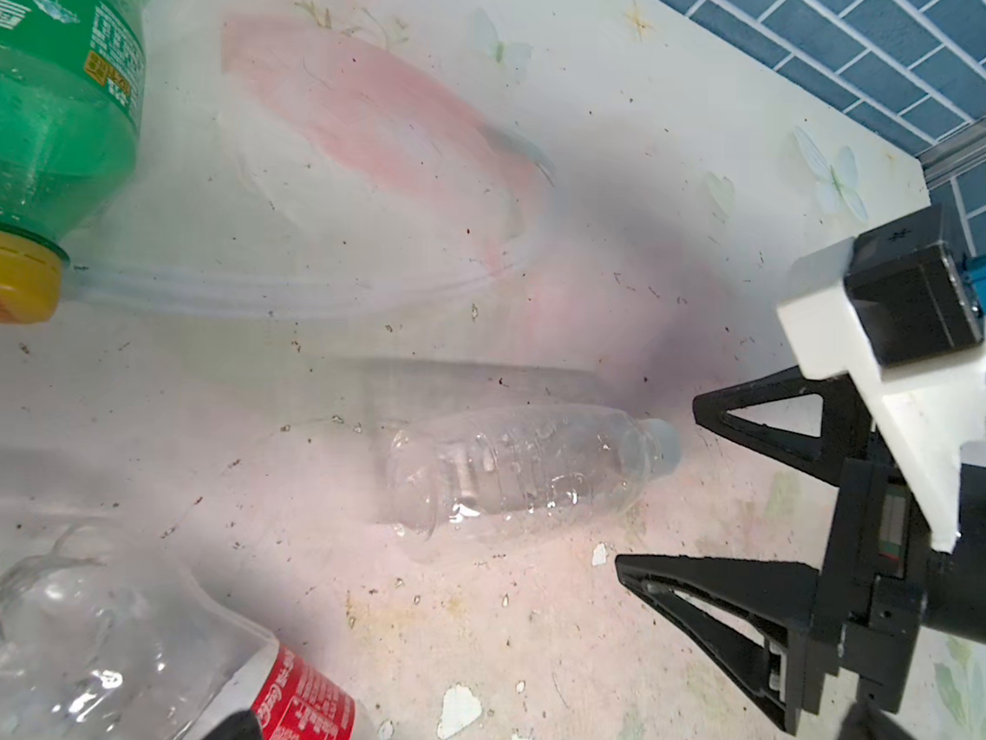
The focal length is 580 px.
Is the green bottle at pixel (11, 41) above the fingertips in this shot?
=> Yes.
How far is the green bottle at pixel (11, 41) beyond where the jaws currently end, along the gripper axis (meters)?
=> 0.131 m.
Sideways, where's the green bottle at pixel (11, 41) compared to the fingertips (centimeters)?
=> Left by 15.0 cm.
